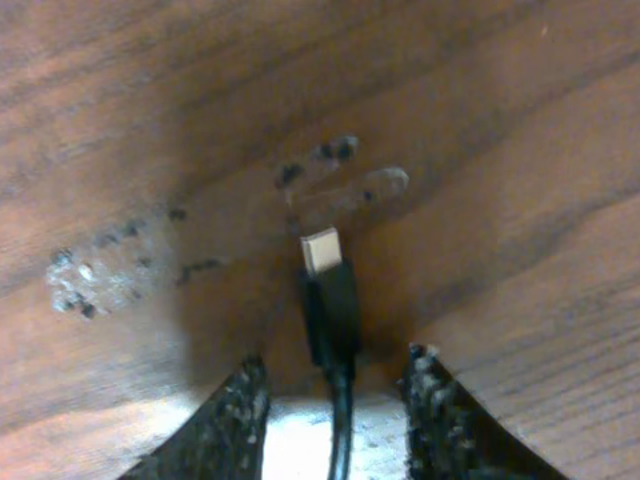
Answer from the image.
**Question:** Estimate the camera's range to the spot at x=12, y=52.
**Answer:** 3.5 inches

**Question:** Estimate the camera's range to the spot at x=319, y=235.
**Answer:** 3.6 inches

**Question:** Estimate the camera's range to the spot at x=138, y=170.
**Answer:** 3.6 inches

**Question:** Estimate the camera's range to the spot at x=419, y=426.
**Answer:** 3.2 inches

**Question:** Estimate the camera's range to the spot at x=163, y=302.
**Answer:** 3.8 inches

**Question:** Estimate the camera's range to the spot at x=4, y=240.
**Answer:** 3.7 inches

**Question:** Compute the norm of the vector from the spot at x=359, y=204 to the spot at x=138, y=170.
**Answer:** 1.9 inches

